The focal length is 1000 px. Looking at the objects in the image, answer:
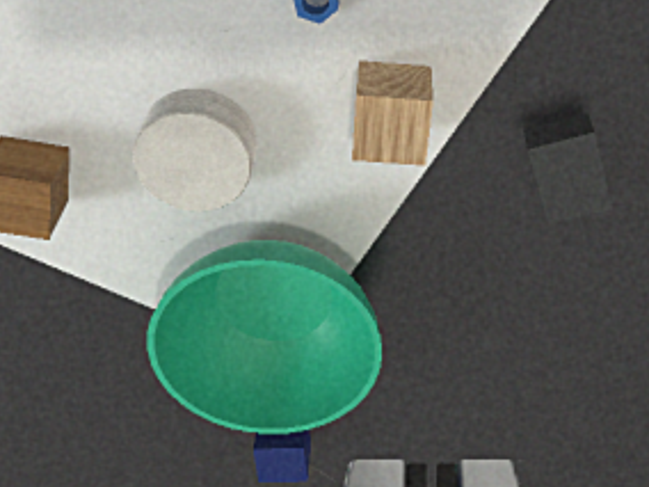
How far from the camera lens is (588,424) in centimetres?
52.1

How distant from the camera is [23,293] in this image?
48.8 centimetres

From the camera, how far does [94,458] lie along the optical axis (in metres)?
0.56

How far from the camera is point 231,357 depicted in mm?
487

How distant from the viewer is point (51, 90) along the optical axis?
42.1cm

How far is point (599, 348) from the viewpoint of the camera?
489 mm

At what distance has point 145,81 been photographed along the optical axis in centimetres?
41.5

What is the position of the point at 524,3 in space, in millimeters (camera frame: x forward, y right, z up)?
(383, 78, 94)

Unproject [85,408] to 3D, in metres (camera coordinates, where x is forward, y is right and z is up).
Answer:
(0.532, -0.121, -0.084)

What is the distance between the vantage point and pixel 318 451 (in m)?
0.54

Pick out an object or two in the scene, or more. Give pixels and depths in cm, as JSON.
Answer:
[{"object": "cylinder", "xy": [195, 149], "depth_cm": 40.9}, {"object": "nut", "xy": [311, 10], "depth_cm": 38.6}, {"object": "bowl", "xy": [266, 339], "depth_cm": 49.1}]
